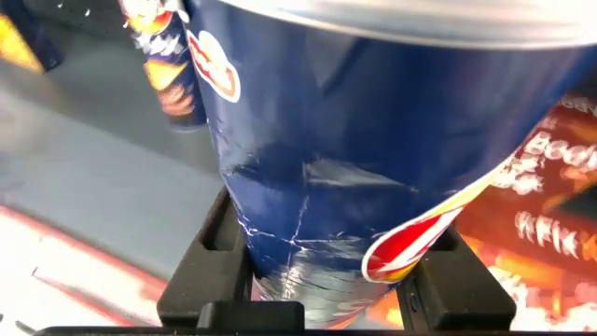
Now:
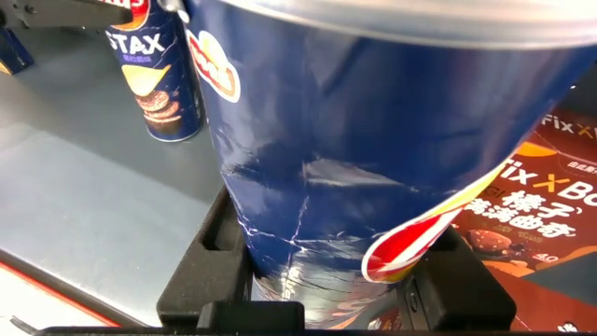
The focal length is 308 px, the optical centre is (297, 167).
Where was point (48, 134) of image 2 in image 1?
[77, 125]
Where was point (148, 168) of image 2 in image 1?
[166, 153]
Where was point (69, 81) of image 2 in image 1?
[93, 79]
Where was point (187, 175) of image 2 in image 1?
[201, 159]
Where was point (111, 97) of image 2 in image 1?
[131, 93]
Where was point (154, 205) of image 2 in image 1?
[172, 185]
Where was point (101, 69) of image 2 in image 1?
[121, 68]
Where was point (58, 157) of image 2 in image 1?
[86, 144]
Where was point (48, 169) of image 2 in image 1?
[78, 154]
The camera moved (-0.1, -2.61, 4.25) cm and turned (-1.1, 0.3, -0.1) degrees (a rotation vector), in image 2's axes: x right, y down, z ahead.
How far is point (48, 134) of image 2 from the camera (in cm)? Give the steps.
Match in image 1: (77, 125)
Lens distortion: small
Corrected for the turn = (77, 125) rotated by (1.1, -0.3, 0.1) degrees = (74, 118)
Parallax in x = 74 - 48 = 26 px
Pixels from centre = 74 - 297 = -223 px
Depth = (focal length * move right - pixels from centre * move ahead) / parallax = (308 * (-0.1) - (-223) * 4.25) / 26 = (-30.8 - (-947.75)) / 26 = 916.95 / 26 = 35.3 cm
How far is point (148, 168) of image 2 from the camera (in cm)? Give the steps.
Match in image 1: (166, 153)
Lens distortion: small
Corrected for the turn = (166, 153) rotated by (1.1, -0.3, 0.1) degrees = (164, 147)
Parallax in y = 147 - 168 = -21 px
Pixels from centre = 147 - 167 = -20 px
Depth = (focal length * move down - pixels from centre * move ahead) / parallax = (308 * (-2.61) - (-20) * 4.25) / (-21) = (-803.88 - (-85)) / (-21) = -718.88 / (-21) = 34.2 cm
